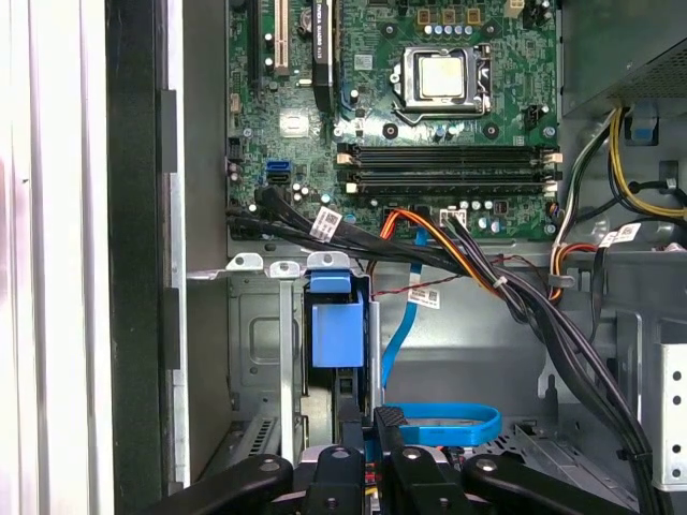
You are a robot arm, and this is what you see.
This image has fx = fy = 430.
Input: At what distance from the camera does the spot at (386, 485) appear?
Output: 118 millimeters
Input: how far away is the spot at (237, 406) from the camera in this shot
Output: 328 millimeters
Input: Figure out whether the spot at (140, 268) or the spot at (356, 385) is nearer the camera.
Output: the spot at (140, 268)
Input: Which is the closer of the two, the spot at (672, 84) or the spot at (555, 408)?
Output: the spot at (672, 84)
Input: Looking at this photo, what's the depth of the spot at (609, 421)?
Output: 207 millimeters
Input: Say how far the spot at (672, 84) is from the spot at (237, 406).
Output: 369 millimeters
